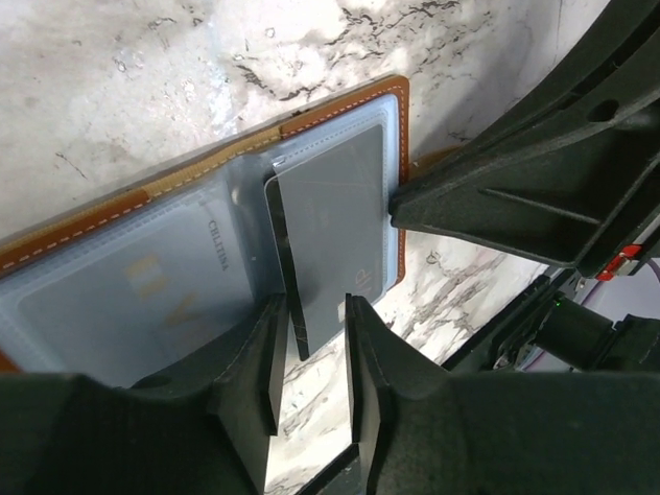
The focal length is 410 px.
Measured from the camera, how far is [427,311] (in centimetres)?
26.3

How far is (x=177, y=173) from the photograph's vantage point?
0.11m

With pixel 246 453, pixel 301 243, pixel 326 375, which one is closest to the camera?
pixel 246 453

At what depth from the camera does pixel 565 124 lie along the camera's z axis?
0.462 feet

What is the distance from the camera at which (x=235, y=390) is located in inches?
2.98

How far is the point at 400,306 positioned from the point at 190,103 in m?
0.17

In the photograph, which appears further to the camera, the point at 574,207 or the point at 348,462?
the point at 348,462

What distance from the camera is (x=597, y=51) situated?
0.475 ft

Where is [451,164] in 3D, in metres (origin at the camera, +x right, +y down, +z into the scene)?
(0.048, -0.033, 0.160)

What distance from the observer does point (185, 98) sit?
0.11 m

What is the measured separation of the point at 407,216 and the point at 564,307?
1.141ft

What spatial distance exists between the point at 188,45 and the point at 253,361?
0.08 metres

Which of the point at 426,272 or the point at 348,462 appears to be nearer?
the point at 426,272

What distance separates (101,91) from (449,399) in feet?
0.32

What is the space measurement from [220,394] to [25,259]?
0.200ft

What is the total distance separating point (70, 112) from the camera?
0.299 ft

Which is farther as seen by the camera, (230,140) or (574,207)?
(574,207)

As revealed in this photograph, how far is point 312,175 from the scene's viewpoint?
0.443 ft

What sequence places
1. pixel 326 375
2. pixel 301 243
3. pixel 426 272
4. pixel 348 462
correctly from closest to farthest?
pixel 301 243 → pixel 326 375 → pixel 426 272 → pixel 348 462

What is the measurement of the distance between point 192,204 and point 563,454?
10.1cm

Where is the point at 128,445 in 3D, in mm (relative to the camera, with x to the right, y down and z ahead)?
(-22, 22, 44)

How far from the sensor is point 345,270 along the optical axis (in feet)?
0.55

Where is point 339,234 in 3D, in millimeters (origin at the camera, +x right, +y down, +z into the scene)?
(4, -5, 156)
